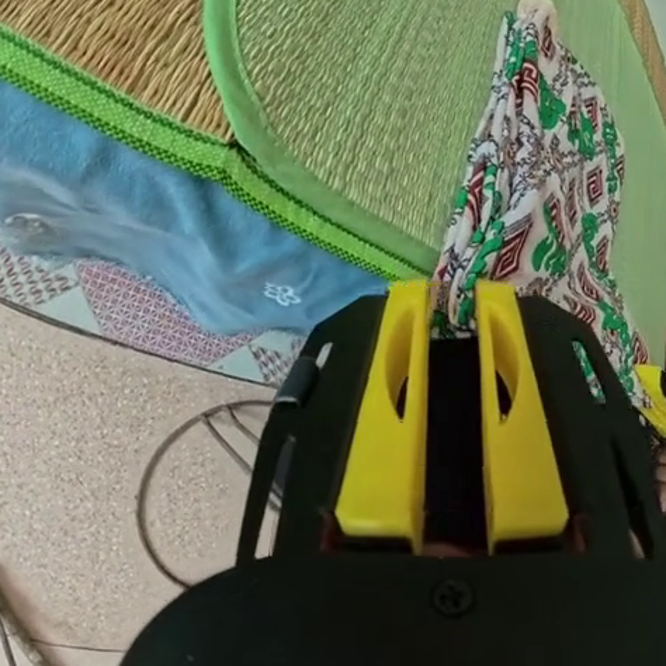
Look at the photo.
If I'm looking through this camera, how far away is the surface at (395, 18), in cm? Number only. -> 22.0
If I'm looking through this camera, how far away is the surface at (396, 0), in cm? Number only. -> 22.0
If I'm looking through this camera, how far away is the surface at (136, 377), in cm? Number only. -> 77.4
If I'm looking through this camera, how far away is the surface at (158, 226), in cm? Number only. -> 20.9
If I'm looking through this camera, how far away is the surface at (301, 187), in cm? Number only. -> 19.5
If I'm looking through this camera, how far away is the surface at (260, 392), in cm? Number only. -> 89.2
